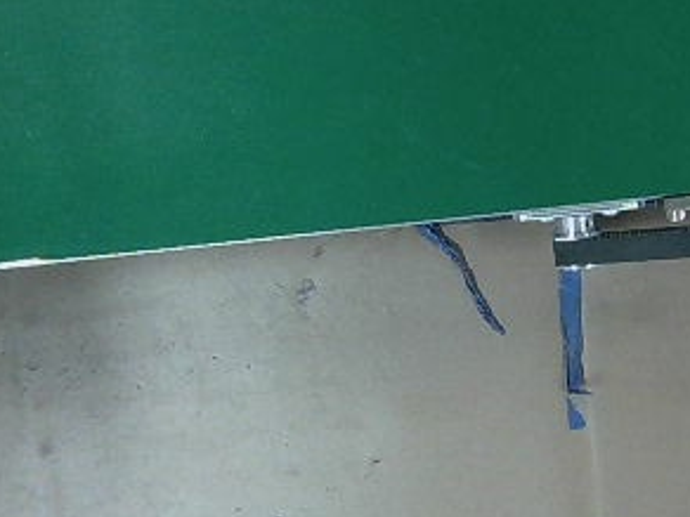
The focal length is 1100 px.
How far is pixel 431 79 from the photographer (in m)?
0.406

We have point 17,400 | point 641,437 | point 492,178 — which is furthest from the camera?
point 17,400

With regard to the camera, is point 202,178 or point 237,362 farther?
point 237,362

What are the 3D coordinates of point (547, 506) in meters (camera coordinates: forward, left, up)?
(0.490, -0.091, -0.112)

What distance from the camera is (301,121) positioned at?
41.5 centimetres

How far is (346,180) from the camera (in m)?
0.415

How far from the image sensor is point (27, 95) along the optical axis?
1.414 feet

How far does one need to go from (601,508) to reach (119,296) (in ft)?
0.777

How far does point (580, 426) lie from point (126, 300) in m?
0.211

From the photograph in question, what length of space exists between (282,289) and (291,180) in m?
0.090

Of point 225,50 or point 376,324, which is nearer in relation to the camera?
point 225,50

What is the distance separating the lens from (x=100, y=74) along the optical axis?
0.426m

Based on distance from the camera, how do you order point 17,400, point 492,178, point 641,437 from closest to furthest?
point 492,178
point 641,437
point 17,400

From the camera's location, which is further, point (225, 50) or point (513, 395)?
point (513, 395)

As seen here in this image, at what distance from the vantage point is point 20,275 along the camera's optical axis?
1.688 ft

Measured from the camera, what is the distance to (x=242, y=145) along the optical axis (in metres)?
0.420

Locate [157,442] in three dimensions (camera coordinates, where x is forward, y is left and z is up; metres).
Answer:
(0.515, 0.084, -0.084)

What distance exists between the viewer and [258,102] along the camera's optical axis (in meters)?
0.417

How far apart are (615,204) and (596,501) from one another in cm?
15.7

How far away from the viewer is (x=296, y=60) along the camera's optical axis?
1.356 feet

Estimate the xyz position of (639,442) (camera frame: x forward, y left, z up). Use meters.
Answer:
(0.480, -0.131, -0.083)

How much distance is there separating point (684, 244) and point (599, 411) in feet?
0.345

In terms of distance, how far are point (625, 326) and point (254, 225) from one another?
0.562 feet
